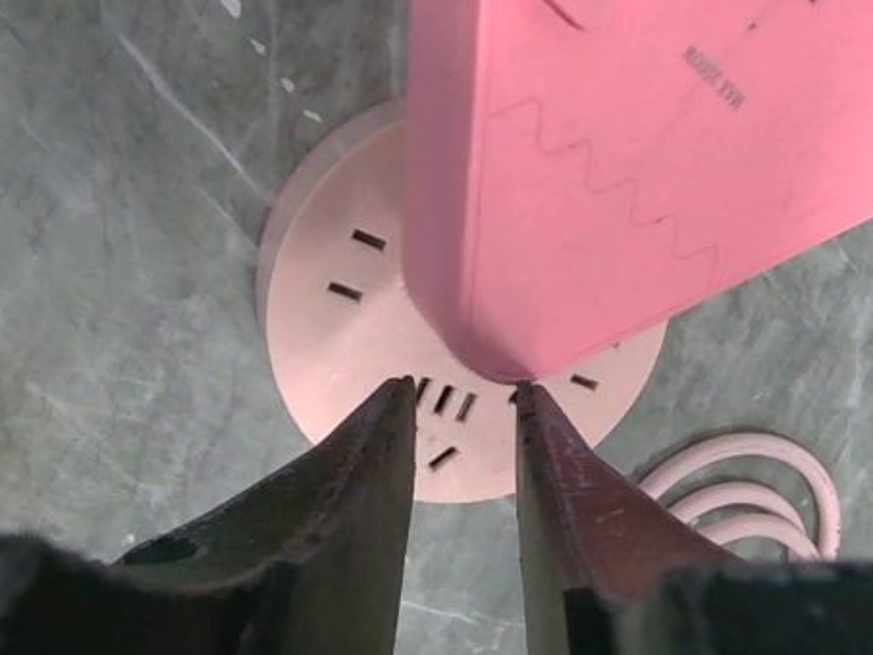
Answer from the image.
Q1. Sweeping your gaze down the frame from its upper edge, which would you notice first, the long pink block at column 685, row 104 or the round pink socket hub?
A1. the long pink block

Q2. If you packed items into a bag while scanning the picture left to right, would the round pink socket hub go in after the long pink block at column 685, row 104?
A2. no

Q3. To bring the long pink block at column 685, row 104 horizontally closer to the round pink socket hub, is moving it leftward in the image the wrong way?
A3. no

